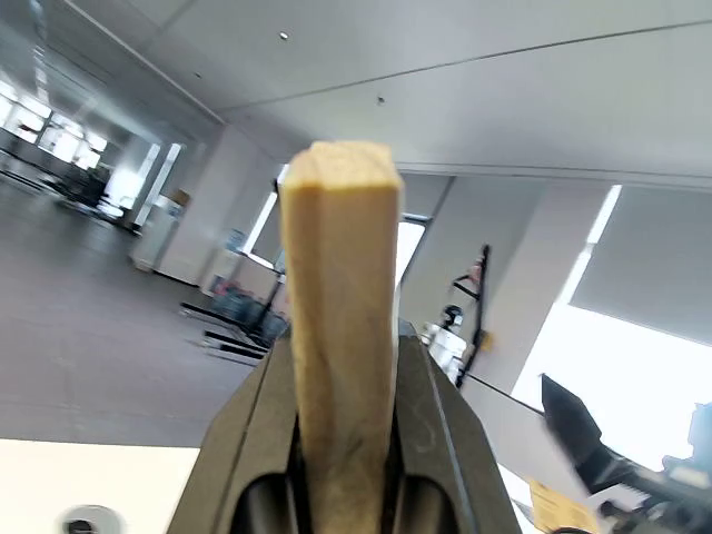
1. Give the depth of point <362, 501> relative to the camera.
6.2 centimetres
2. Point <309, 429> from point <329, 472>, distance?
0.9 centimetres
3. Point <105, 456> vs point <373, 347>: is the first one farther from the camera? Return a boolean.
True
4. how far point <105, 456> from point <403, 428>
51.1 centimetres
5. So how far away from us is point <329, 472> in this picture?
6.0 centimetres
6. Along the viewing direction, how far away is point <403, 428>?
5.9 centimetres
